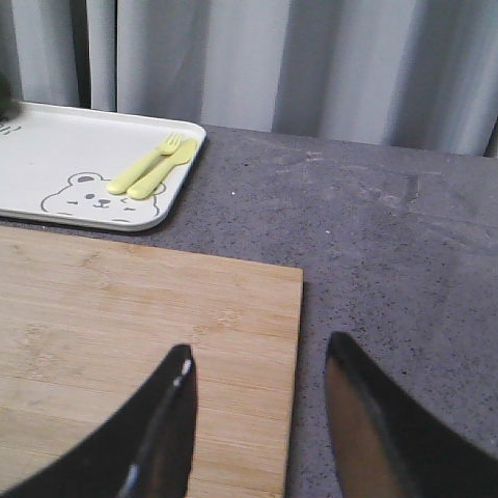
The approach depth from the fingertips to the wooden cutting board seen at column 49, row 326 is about 0.21 metres.
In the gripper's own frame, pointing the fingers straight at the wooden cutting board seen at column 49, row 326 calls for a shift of 0.14 metres left and 0.11 metres down.
